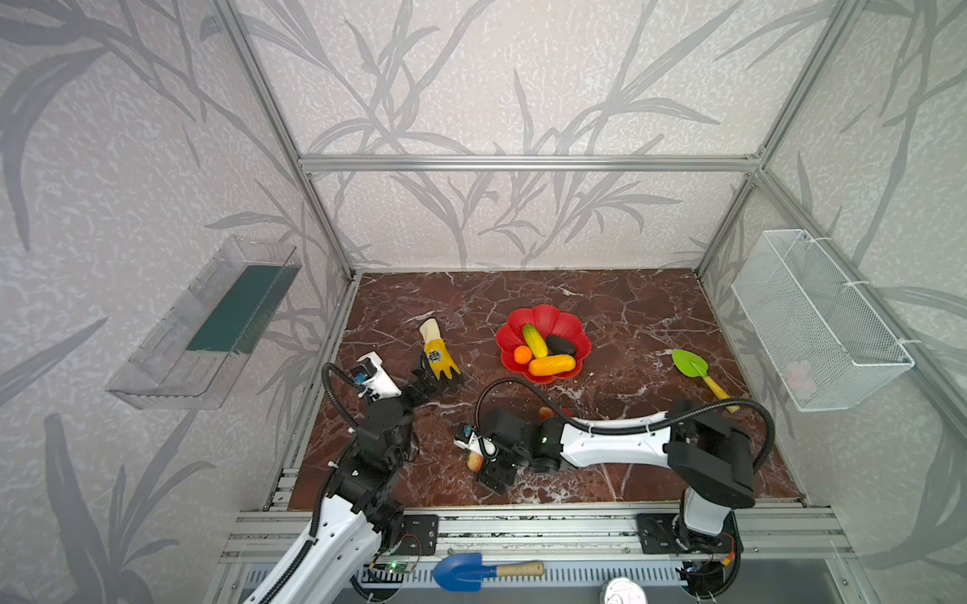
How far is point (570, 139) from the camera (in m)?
0.942
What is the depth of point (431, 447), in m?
0.872
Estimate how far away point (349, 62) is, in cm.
79.9
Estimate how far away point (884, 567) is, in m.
0.682
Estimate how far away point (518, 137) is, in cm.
93.5
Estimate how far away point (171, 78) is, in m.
0.623
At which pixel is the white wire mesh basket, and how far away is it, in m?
(842, 356), 0.615 m
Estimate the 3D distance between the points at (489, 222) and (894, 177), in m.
0.887
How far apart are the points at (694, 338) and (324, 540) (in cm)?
99.8
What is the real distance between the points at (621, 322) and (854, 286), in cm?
52.4
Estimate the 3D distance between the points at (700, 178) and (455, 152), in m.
0.677
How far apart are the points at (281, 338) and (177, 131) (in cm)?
48.6
